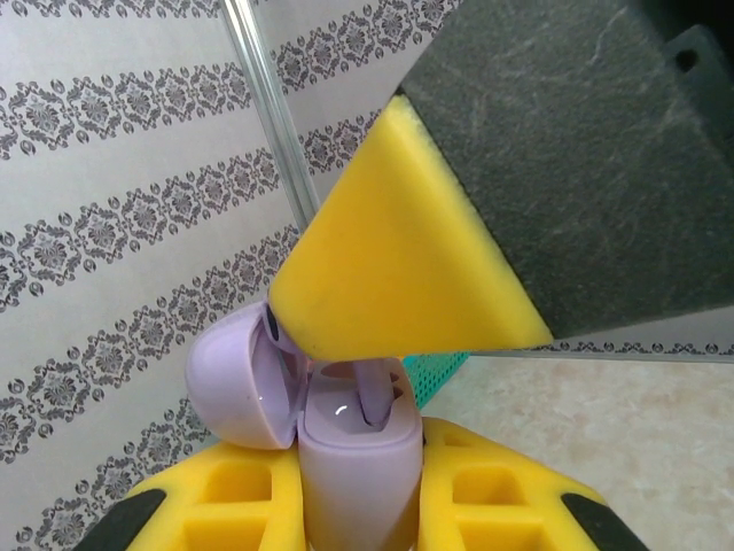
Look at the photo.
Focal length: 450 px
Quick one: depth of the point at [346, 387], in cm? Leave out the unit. 7.8
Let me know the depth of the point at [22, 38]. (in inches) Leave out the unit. 18.5
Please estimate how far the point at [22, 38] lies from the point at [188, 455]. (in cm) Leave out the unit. 51.7
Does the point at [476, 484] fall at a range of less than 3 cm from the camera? No
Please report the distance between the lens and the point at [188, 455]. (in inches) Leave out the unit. 23.4
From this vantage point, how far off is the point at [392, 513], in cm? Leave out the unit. 6.7
